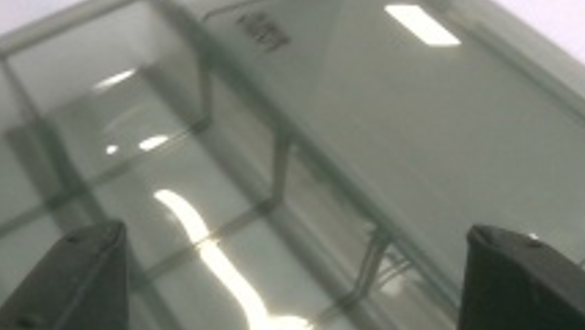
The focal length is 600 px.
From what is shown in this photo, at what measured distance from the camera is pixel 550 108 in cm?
26.7

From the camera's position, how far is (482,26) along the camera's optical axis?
295 millimetres

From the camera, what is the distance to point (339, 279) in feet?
0.69

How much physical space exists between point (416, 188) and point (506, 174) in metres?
0.04

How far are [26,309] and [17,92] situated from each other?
0.19 meters

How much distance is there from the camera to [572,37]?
295mm

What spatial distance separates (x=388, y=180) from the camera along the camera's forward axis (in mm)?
239

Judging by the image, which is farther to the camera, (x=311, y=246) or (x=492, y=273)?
(x=311, y=246)

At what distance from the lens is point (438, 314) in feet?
0.67

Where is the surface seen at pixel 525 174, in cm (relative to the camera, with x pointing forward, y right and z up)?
(24.5, 9.2, -0.4)

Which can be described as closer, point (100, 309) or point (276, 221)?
point (100, 309)

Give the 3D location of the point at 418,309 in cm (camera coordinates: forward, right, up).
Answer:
(20.5, 4.3, -5.0)

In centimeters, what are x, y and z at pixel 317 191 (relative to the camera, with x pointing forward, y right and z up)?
(23.2, 0.9, -1.0)

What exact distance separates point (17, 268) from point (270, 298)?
0.300 ft

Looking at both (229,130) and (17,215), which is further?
(229,130)

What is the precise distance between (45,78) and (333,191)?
124 mm

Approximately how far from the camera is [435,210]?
9.11 inches

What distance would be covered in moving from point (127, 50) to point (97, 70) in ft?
0.05

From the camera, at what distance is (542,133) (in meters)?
0.26

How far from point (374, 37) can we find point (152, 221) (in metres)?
0.14

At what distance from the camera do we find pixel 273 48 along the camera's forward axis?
0.916ft

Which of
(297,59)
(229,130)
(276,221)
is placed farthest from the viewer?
(297,59)

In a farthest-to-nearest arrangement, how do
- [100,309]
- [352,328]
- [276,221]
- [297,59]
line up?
[297,59] → [276,221] → [352,328] → [100,309]
